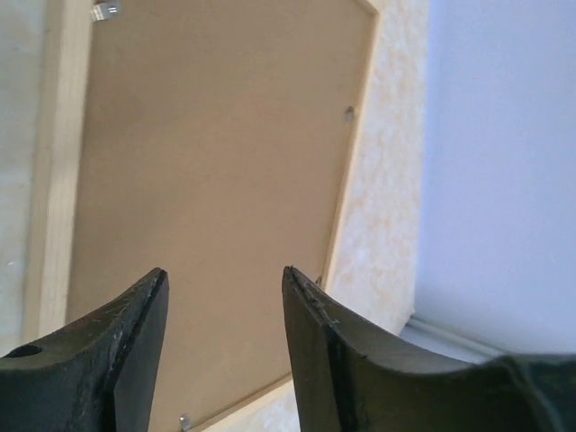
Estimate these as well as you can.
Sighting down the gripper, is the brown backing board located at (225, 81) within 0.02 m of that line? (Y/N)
N
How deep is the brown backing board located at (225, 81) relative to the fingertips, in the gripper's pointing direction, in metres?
~0.19 m
